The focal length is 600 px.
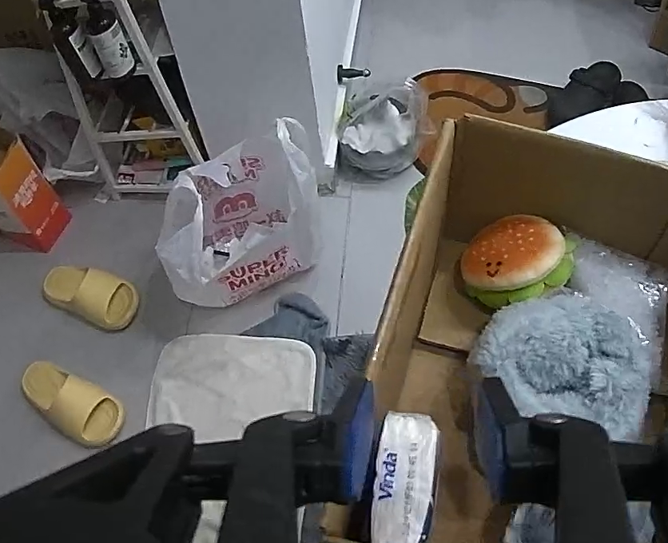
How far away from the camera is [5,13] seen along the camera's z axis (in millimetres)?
1261

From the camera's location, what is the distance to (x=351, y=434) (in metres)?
0.110

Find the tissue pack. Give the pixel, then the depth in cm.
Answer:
(408, 477), 20.5 cm

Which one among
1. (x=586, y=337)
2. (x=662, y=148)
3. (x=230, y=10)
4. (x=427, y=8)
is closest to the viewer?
(x=586, y=337)

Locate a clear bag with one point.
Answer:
(625,281)

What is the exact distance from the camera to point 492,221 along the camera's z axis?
1.054ft

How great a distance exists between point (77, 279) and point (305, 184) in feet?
1.823

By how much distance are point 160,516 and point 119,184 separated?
4.406 feet

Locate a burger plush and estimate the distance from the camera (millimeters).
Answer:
(514,260), 288 millimeters

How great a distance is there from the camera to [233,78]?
1.045 metres

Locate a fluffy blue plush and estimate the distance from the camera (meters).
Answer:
(561, 354), 0.239 meters

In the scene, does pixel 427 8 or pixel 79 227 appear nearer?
pixel 79 227

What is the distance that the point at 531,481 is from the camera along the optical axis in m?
0.096

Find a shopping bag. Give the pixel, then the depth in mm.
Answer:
(242, 226), 1074 mm

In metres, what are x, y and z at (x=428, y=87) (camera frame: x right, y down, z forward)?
(0.236, -0.474, 1.465)

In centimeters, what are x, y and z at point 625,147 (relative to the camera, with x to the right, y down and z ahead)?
(21.2, -9.2, 39.2)

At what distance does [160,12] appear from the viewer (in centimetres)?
95.6

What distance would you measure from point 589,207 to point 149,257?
3.626 ft

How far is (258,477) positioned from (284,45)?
3.234 ft

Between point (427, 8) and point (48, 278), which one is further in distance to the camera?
point (427, 8)

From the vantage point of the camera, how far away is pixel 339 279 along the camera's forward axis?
1185 mm

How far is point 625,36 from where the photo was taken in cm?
152.7
